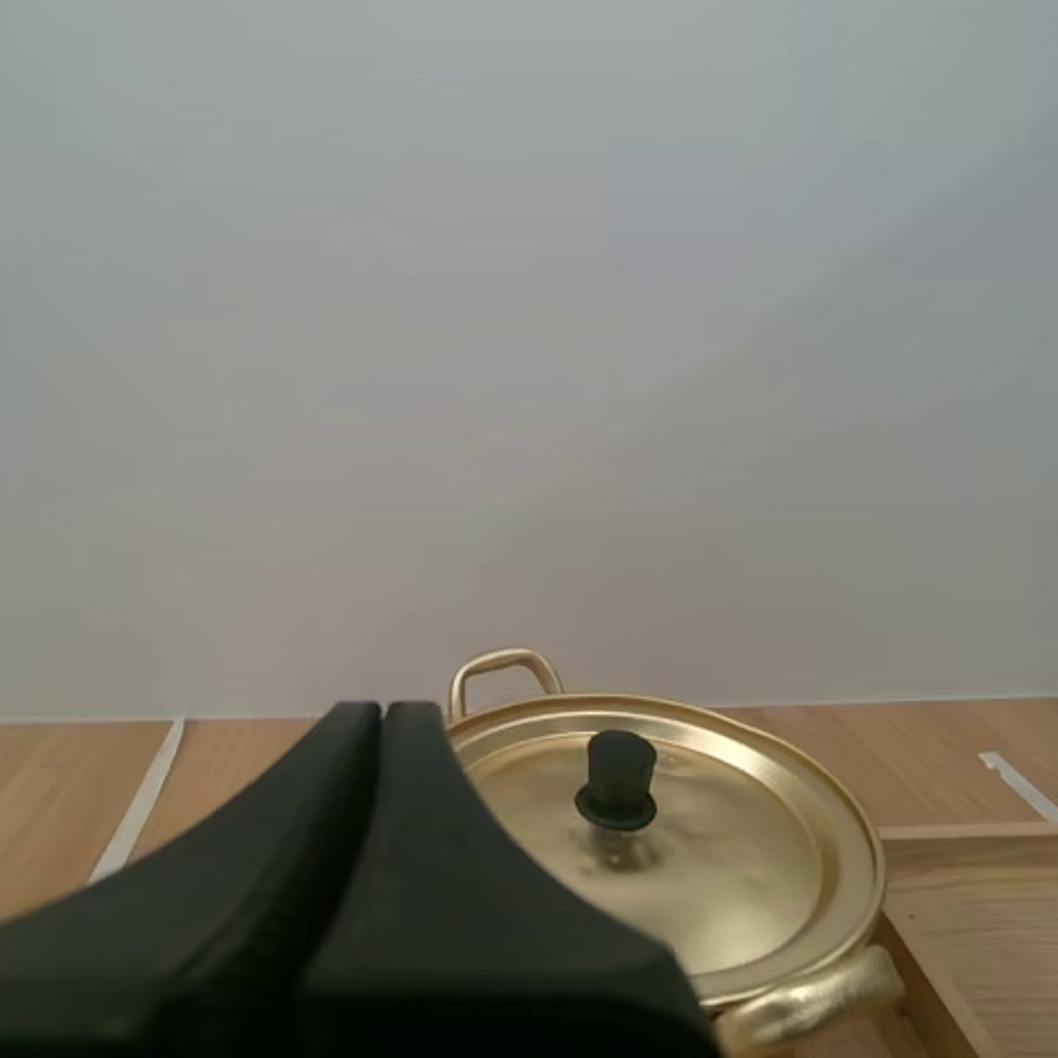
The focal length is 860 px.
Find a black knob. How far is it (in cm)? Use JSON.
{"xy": [618, 803], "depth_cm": 29.1}
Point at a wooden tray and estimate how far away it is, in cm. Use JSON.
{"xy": [1023, 931], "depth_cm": 33.3}
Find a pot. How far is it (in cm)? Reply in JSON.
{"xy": [686, 821], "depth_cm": 29.6}
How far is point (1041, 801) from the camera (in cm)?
42.7
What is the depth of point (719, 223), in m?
0.431
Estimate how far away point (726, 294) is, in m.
0.443
